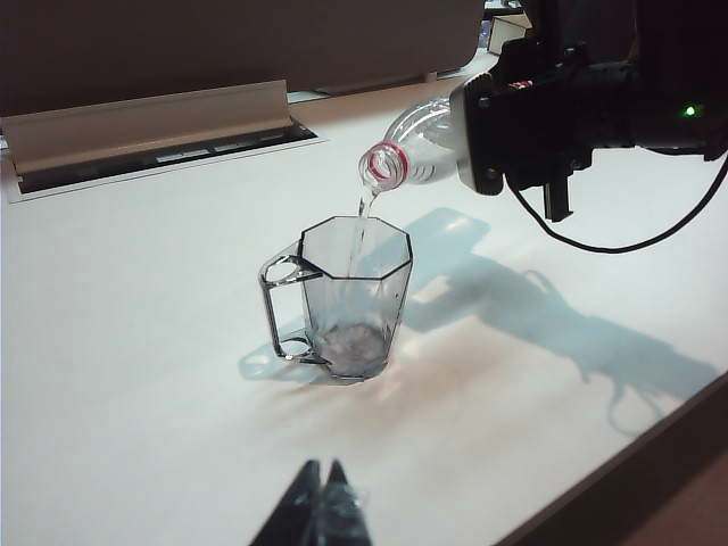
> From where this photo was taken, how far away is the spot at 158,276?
Close to 18.8 inches.
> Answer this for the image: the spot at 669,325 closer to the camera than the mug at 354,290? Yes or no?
No
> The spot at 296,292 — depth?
About 18.5 inches from the camera.
